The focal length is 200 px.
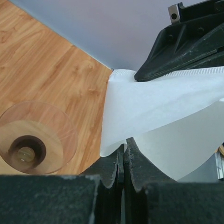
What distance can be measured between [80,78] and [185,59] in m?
0.570

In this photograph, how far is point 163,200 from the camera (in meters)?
0.030

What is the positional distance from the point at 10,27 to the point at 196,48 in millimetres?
662

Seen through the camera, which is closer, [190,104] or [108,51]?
[190,104]

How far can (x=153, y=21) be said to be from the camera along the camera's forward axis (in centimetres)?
71.2

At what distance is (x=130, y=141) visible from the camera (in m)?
0.123

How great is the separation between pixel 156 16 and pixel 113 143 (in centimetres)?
69.5

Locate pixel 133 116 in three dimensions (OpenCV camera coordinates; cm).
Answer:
(1.4, 0.3, 13.4)

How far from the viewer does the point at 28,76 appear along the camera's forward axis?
0.597 metres

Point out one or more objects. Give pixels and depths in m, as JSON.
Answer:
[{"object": "filter", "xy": [167, 107], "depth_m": 0.130}, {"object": "dripper", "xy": [33, 140], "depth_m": 0.363}]

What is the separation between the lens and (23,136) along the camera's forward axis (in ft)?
1.174

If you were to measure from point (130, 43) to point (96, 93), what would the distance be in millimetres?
255

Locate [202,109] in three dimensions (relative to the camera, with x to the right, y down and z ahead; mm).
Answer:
(57, -2, 124)

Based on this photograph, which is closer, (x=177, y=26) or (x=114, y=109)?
(x=114, y=109)

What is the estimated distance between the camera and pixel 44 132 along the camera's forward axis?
38.1 centimetres

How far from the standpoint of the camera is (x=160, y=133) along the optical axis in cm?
13.4

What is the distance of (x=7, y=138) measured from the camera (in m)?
0.341

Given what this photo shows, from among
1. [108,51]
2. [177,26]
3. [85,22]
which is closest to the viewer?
[177,26]
